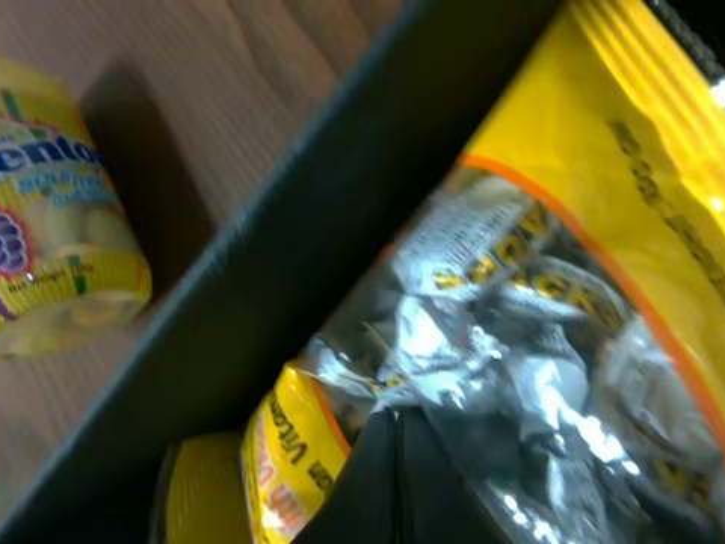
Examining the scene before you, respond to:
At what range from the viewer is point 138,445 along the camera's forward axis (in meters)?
0.106

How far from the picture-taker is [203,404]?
11.1 centimetres

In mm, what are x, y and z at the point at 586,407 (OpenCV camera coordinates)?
(30, 18, 65)

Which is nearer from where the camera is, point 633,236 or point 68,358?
point 633,236

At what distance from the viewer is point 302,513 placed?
97 millimetres

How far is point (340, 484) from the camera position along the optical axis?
6.6 cm

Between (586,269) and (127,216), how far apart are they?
180 mm

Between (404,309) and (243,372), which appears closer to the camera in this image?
(404,309)

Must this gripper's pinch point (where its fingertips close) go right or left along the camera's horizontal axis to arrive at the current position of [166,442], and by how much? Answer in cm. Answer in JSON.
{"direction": "left", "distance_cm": 5.1}

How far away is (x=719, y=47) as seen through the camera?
10.3 cm

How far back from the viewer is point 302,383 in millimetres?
100

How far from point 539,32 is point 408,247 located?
39 mm

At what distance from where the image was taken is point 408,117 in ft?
0.230

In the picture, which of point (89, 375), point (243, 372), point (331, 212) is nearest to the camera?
point (331, 212)

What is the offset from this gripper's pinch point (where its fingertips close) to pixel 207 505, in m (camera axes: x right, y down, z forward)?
(-0.044, 0.024, 0.030)

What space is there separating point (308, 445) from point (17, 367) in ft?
0.666

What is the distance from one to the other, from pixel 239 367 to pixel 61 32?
0.188 meters

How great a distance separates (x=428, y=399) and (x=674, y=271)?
0.041 m

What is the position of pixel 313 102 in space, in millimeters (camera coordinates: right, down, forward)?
(-15, -53, 154)

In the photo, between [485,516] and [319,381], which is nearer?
[485,516]

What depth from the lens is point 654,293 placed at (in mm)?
59

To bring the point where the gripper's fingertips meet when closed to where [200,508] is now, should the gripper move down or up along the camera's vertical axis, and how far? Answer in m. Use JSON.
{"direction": "down", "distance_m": 0.024}

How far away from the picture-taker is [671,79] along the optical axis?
6.2 centimetres

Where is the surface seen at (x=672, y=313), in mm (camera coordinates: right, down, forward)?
(38, 5, 58)

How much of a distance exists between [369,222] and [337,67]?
0.081m

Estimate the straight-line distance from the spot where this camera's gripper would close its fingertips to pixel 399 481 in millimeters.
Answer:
25

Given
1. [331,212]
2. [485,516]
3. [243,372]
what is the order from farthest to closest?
[243,372], [331,212], [485,516]
